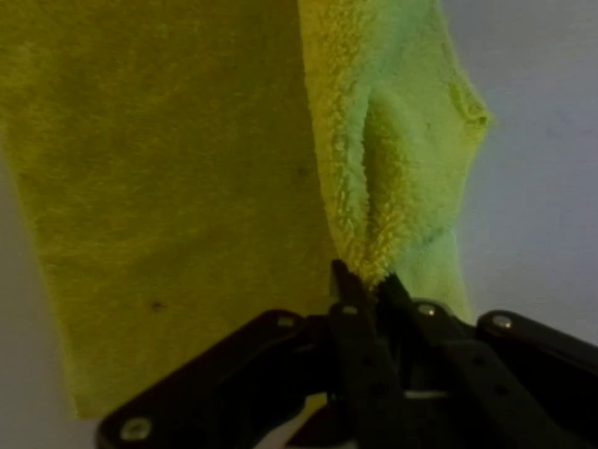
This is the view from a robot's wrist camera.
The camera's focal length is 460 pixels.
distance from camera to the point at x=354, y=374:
93 mm
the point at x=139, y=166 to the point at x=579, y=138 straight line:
213 mm
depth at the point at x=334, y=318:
124 mm
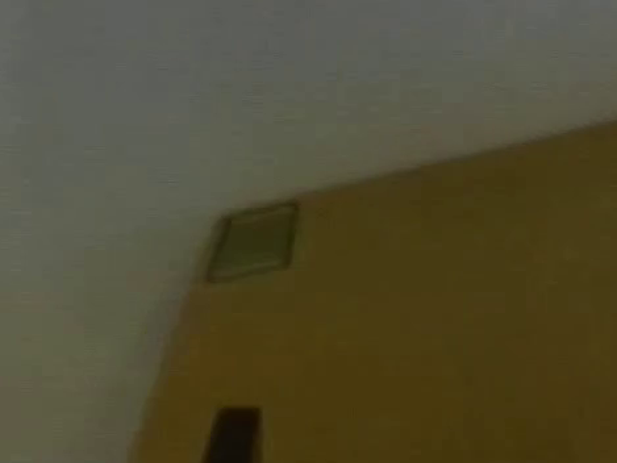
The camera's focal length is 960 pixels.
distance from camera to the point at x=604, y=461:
254 mm
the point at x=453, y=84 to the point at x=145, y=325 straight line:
209 mm
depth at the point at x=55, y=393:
549 mm
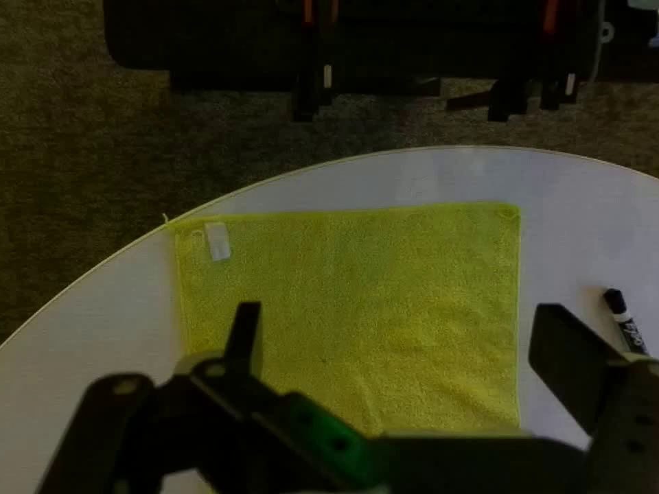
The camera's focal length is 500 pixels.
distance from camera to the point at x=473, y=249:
546 mm
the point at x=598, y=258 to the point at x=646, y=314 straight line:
99 mm
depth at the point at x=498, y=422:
596 mm
